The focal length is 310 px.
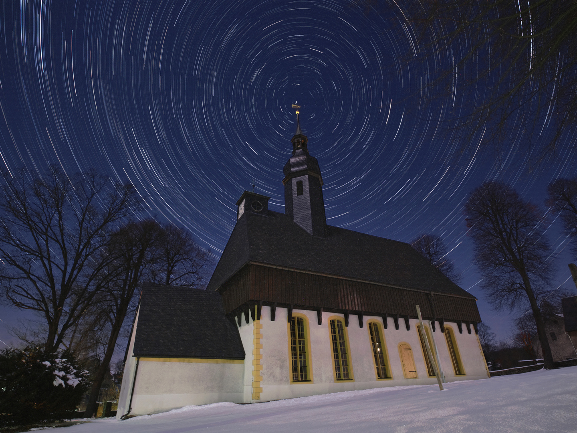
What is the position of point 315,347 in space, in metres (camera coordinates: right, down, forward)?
(1.33, 6.58, 15.82)

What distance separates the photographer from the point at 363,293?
60.7 ft

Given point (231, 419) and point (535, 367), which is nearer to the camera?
point (231, 419)

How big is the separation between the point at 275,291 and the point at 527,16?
45.3 ft

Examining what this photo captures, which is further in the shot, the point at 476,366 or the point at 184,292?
the point at 476,366

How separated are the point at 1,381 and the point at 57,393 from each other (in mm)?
1701

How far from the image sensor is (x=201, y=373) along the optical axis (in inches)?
549

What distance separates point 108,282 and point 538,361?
42125 millimetres

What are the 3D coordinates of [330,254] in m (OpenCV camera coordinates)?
(2.65, 2.43, 19.97)

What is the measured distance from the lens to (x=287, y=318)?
15855 millimetres

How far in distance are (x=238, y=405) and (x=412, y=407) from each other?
30.1 ft

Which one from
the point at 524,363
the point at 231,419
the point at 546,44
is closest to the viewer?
the point at 546,44

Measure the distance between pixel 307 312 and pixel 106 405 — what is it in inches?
590

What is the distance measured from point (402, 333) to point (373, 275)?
3752 millimetres

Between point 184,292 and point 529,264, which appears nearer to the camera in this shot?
point 184,292

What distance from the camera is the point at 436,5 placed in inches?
145

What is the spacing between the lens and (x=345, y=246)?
72.1 ft

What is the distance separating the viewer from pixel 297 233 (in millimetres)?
21048

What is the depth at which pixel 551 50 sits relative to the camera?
378 cm

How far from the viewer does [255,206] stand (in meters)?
22.0

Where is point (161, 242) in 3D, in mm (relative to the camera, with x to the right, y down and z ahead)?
(-9507, 1923, 23148)

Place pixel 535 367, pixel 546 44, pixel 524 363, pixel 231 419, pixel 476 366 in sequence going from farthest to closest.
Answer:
pixel 524 363, pixel 535 367, pixel 476 366, pixel 231 419, pixel 546 44

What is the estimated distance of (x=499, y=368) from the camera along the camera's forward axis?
1656 inches
